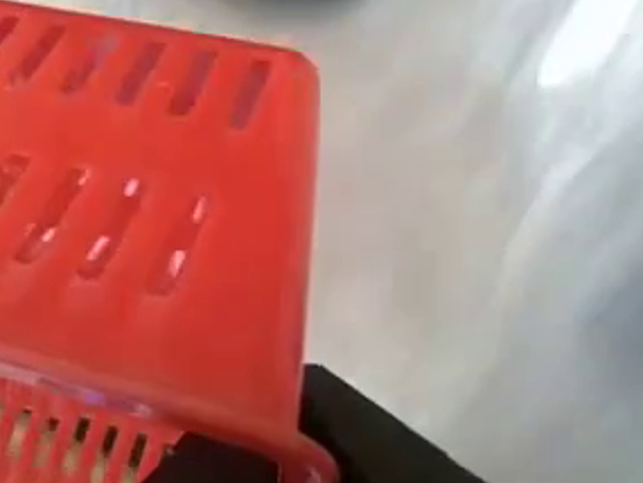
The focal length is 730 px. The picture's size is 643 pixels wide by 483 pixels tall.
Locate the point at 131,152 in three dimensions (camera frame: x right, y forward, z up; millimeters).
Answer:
(-27, 100, 12)

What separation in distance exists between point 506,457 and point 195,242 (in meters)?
0.207

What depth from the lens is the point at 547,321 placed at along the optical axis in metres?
0.254

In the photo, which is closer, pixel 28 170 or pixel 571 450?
pixel 28 170

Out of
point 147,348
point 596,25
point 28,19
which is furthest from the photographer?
point 596,25

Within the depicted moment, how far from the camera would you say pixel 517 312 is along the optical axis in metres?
0.253

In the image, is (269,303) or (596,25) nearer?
(269,303)

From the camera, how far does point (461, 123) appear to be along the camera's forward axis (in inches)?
9.36

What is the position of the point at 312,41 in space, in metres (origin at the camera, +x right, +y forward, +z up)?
(-0.004, 0.233, 0.062)

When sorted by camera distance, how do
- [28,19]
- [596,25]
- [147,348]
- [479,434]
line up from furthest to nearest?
1. [479,434]
2. [596,25]
3. [28,19]
4. [147,348]

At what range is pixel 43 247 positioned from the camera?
0.287 ft

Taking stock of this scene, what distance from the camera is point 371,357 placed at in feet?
0.849

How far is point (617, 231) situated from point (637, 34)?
0.059 meters

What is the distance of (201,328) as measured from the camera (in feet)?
0.273

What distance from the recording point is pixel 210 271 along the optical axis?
89mm

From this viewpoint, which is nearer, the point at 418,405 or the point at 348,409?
the point at 348,409

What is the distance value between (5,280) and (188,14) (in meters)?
0.168

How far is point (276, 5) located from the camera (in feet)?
0.758

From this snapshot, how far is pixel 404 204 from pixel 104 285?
16.9cm

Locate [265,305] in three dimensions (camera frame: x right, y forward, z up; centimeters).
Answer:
(-0.7, 8.7, -0.8)

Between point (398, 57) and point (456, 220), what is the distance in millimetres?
55

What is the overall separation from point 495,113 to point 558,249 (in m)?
0.049

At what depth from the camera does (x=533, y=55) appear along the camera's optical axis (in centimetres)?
23.2
